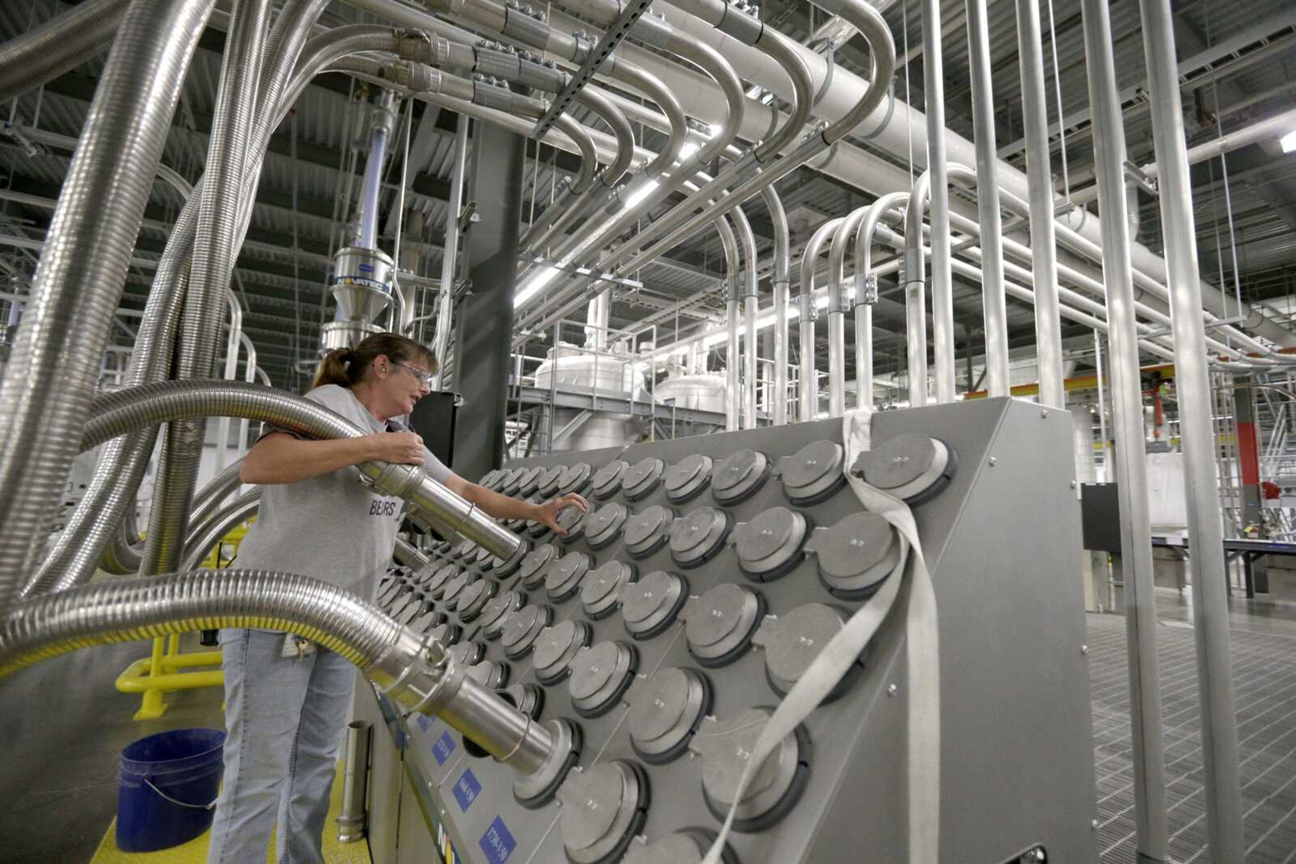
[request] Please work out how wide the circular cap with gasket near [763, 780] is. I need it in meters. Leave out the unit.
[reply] 0.17
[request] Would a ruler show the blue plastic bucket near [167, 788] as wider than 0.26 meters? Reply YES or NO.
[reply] YES
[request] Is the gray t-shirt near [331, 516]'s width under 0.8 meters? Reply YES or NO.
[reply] YES
